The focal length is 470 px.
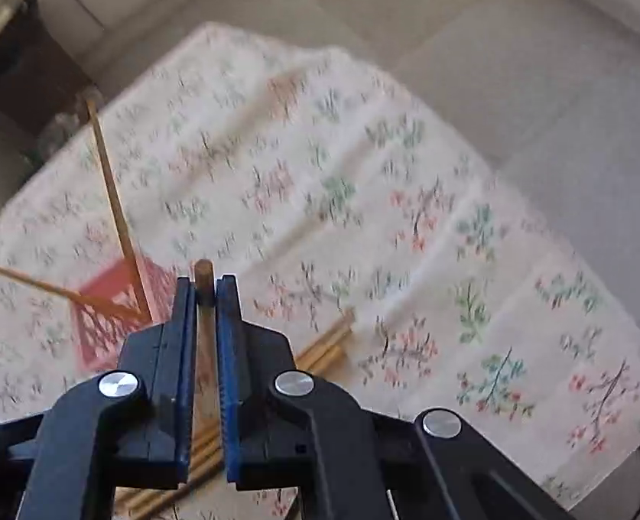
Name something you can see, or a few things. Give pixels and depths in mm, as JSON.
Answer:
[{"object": "table", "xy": [482, 208], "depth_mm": 344}]

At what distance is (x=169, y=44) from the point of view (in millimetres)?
1123

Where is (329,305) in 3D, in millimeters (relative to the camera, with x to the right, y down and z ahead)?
(8, 35, 367)

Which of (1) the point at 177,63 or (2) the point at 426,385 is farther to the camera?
(1) the point at 177,63

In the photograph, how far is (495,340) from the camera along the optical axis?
12.12 inches

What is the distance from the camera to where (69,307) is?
470mm

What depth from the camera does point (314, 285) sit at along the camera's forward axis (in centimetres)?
37.9

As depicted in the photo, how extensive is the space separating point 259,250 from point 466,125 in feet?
1.461

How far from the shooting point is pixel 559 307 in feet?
0.970

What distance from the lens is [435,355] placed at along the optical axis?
1.057 feet

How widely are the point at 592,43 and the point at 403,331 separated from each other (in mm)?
642

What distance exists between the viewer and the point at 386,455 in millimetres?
78

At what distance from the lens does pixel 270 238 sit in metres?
0.410

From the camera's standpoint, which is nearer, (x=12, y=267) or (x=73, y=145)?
(x=12, y=267)

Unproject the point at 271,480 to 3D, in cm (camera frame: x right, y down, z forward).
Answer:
(-0.6, 3.9, 7.6)

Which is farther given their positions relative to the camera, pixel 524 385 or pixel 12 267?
pixel 12 267

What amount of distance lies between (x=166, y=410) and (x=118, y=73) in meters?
1.328

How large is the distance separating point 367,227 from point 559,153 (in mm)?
406
